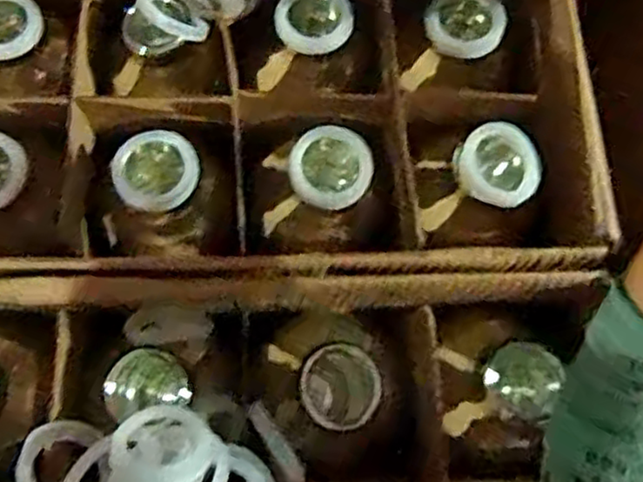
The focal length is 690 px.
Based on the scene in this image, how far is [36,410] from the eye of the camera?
0.490 meters

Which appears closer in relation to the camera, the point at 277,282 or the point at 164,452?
the point at 164,452

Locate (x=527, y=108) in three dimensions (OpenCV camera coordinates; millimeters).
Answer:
(161, -106, 551)

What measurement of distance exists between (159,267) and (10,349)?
12.6 cm

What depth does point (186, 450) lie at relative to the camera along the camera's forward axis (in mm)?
422

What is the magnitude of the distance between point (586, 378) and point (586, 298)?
0.188 metres

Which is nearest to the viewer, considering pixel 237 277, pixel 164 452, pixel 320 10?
pixel 164 452

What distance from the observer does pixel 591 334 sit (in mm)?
383

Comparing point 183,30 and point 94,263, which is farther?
point 183,30

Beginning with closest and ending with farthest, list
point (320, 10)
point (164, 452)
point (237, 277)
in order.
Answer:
1. point (164, 452)
2. point (237, 277)
3. point (320, 10)

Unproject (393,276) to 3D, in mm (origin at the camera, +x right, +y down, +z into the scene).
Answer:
(47, 22, 484)

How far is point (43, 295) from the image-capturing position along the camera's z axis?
463mm

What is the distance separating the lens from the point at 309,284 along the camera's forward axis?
48.5 centimetres

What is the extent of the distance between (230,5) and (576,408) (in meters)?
0.371

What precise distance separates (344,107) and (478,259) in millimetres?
165

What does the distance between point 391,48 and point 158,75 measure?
0.195 meters

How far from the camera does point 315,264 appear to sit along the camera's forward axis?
1.564ft

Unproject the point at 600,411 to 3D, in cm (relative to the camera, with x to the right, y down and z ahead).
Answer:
(13.8, 8.3, 37.7)

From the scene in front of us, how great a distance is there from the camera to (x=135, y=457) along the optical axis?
0.433 m

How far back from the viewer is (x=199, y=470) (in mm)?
422

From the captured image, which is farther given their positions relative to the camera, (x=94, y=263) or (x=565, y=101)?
(x=565, y=101)

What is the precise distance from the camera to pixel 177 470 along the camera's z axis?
417 millimetres

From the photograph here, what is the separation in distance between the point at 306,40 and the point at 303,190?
0.129 meters
